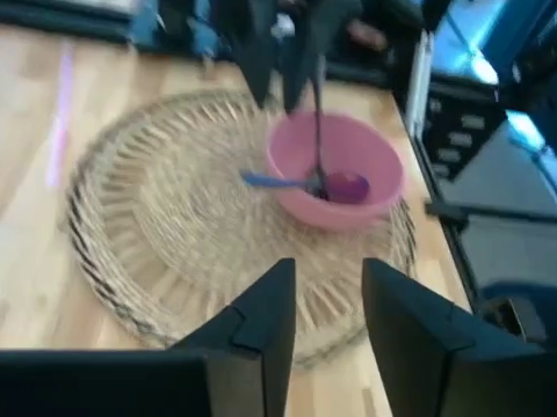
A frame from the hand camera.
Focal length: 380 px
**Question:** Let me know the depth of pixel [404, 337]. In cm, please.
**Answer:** That's 7.4 cm.

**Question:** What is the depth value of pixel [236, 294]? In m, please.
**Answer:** It's roughly 0.353 m from the lens.

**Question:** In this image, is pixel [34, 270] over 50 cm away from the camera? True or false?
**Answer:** false

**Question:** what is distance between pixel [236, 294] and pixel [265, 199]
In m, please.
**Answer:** I'd say 0.122 m.

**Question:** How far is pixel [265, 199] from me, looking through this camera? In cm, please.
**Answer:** That's 43.1 cm.

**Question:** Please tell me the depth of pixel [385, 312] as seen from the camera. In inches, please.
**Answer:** I'd say 3.3 in.

